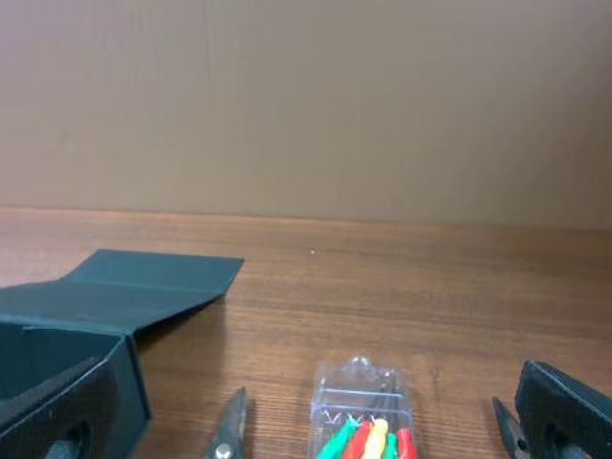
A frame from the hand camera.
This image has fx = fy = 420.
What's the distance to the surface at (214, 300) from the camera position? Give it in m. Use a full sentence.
The depth of the surface at (214, 300) is 0.456 m.

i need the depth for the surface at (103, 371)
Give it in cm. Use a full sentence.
The surface at (103, 371) appears at a camera distance of 9.1 cm.

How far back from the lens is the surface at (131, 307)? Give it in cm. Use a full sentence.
From the viewpoint of this photo, the surface at (131, 307) is 36.2 cm away.

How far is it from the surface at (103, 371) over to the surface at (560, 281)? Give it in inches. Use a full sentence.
The straight-line distance between the surface at (103, 371) and the surface at (560, 281) is 20.5 in.

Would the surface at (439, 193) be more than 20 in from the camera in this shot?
Yes.

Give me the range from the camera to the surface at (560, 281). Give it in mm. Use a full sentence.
The distance between the lens and the surface at (560, 281) is 478 mm.

